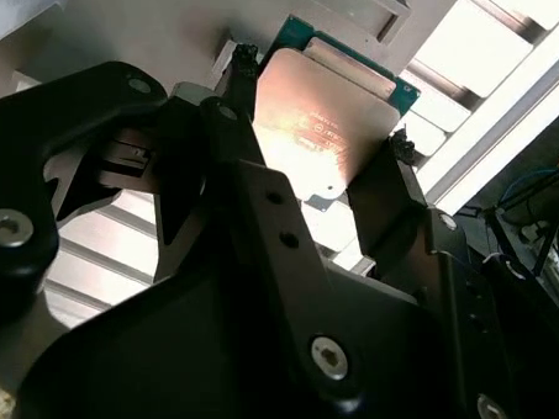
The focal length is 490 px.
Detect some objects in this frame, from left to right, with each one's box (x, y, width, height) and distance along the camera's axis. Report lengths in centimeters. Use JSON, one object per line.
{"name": "silver metal bar", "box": [96, 202, 61, 36], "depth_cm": 28.0}
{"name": "silver metal bar", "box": [406, 60, 68, 45], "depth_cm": 23.5}

